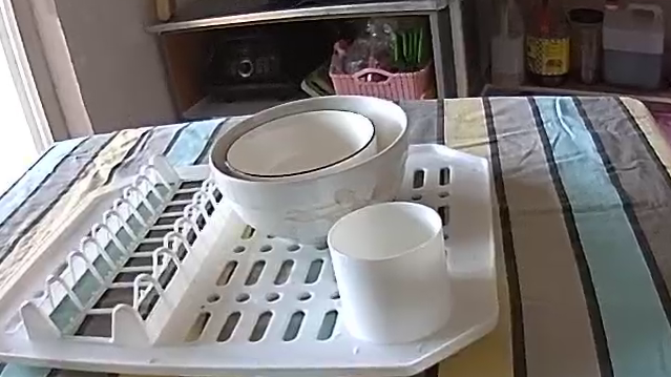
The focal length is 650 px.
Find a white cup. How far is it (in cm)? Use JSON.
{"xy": [372, 265], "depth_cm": 35.0}
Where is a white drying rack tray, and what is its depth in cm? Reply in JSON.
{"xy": [162, 284], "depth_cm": 47.9}
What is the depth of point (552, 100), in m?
0.68
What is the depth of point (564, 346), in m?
0.37
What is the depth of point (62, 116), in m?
1.39
